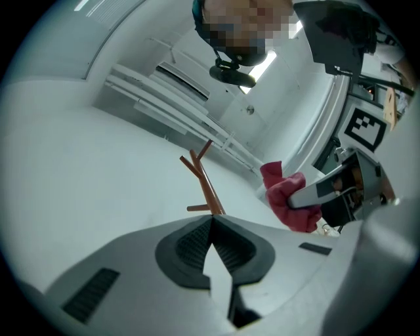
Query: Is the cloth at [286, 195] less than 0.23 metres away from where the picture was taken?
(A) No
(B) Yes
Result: B
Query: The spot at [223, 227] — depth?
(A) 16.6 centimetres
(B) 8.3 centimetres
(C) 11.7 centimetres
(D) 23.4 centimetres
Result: B
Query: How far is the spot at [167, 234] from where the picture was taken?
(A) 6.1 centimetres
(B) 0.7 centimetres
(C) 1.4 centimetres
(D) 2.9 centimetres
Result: A
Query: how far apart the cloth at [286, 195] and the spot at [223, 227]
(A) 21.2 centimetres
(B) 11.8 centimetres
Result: B
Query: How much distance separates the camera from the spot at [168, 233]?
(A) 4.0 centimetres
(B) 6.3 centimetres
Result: B
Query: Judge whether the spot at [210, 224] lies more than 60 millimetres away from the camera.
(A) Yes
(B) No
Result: A
